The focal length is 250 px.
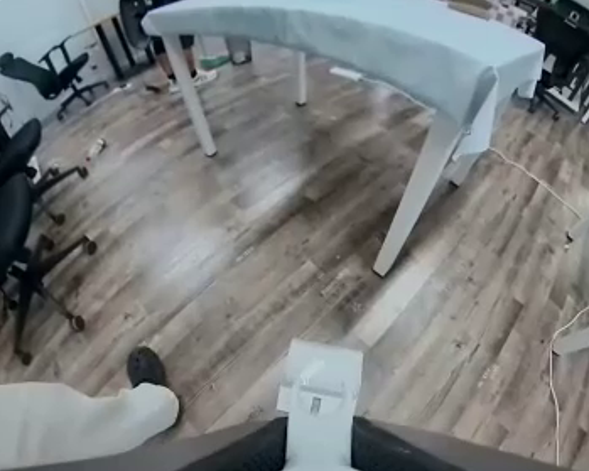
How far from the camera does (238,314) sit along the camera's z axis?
867 millimetres

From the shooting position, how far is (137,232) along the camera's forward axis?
1140 millimetres

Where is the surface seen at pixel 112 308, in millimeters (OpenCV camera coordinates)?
(-763, 261, 925)

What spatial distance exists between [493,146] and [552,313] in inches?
44.59

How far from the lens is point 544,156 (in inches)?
53.76

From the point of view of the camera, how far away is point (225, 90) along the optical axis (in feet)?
6.234

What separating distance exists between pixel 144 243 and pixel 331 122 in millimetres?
1206

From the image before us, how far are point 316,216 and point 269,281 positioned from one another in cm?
34.9

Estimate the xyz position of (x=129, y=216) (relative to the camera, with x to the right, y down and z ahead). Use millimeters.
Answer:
(-825, -122, 1207)

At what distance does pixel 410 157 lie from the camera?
1.306 meters

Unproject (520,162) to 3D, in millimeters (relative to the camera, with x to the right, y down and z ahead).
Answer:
(1411, -550, 1304)

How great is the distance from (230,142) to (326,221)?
78.6 centimetres

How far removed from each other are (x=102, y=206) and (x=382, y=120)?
1.680 meters

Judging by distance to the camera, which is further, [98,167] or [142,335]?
[98,167]

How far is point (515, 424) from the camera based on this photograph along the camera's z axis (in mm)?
528

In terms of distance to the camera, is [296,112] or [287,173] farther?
[296,112]

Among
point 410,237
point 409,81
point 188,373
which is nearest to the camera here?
point 409,81

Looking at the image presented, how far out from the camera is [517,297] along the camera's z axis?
31.73 inches

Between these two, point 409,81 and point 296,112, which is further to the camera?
point 296,112

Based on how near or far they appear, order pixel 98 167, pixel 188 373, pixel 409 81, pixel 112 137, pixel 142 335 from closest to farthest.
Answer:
pixel 409 81 → pixel 188 373 → pixel 142 335 → pixel 98 167 → pixel 112 137

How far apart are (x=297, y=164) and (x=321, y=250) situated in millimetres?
523

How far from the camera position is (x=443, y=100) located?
377 millimetres

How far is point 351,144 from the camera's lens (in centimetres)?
138.4
